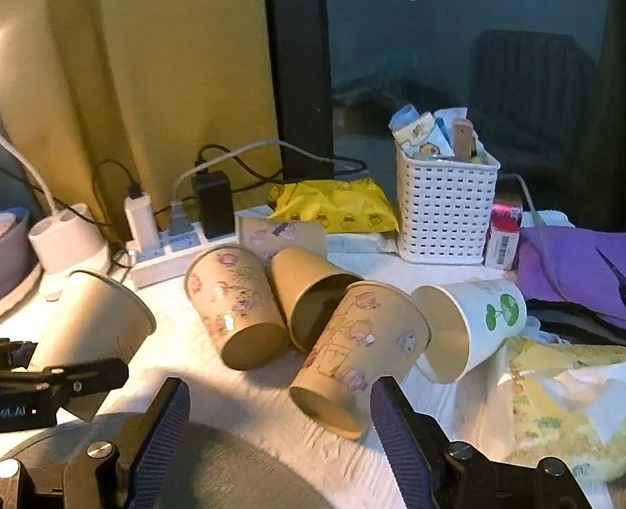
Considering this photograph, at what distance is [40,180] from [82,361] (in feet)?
0.94

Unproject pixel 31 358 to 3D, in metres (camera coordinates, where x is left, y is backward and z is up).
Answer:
(0.189, -0.165, -0.066)

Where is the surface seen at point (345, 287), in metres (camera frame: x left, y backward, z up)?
(-0.024, -0.248, -0.024)

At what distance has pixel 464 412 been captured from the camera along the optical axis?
0.21m

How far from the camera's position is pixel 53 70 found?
0.25 meters

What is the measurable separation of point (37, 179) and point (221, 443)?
36.2 cm

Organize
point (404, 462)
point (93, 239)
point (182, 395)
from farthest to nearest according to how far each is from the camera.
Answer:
1. point (93, 239)
2. point (182, 395)
3. point (404, 462)

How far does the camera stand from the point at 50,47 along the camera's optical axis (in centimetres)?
23.3

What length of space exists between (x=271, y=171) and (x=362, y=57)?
204 millimetres

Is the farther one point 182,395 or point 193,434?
point 193,434

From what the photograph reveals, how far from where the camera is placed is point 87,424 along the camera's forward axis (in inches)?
7.62

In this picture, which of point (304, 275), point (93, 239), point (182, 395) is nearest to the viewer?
point (182, 395)

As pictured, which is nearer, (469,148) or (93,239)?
(469,148)

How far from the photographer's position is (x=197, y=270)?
265mm

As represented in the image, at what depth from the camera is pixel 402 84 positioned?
441 mm

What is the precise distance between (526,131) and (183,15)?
1.846 ft

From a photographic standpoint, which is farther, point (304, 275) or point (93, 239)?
point (93, 239)

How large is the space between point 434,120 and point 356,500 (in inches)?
13.29

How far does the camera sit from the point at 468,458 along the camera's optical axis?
0.07m

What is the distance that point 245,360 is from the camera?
241 mm

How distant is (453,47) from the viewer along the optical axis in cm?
42.5

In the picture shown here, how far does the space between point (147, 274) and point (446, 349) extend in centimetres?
30.2

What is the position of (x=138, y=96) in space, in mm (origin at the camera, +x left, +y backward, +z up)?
(183, -310, 179)
